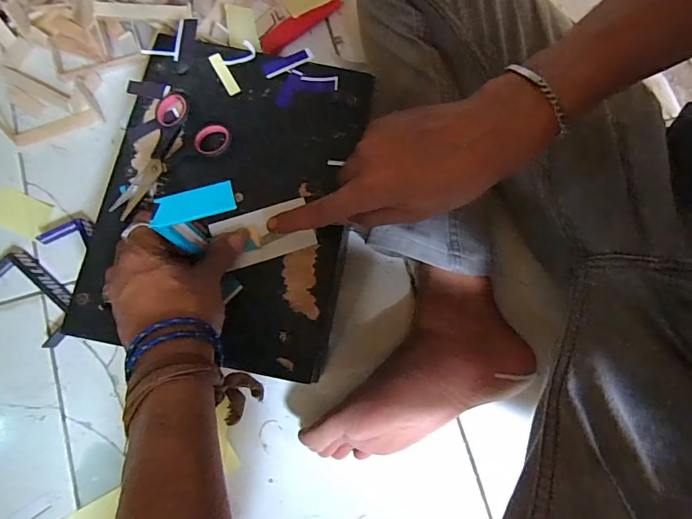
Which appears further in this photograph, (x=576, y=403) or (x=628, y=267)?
(x=628, y=267)

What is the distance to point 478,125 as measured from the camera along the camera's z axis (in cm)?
27.4

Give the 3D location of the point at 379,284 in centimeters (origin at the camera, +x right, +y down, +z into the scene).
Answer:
(3.8, 2.8, 48.6)

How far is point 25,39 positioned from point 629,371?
71.0 centimetres

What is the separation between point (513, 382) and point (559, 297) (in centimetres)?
12.0

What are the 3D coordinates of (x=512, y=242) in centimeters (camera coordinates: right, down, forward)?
(18.5, -1.8, 47.4)

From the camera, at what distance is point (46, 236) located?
467 millimetres

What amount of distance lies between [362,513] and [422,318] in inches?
8.35

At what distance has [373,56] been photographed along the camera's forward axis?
1.465 feet

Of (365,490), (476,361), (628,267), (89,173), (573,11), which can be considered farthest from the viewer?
(573,11)

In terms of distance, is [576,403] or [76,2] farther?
[76,2]

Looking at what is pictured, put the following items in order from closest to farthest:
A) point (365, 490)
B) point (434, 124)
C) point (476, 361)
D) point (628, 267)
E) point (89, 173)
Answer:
point (434, 124) < point (628, 267) < point (476, 361) < point (365, 490) < point (89, 173)

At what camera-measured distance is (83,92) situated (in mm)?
502

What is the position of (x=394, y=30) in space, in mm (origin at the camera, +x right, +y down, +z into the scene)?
(50, -236, 440)

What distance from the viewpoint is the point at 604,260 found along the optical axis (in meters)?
0.365

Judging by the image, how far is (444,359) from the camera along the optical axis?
0.412m

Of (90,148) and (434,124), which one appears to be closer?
(434,124)

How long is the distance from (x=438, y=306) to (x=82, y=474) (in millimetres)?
405

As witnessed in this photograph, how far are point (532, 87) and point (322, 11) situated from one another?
0.380 m

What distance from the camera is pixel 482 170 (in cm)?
28.4

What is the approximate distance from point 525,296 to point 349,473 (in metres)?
0.268

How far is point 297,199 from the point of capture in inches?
14.21

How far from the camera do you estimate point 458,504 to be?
44.2 centimetres
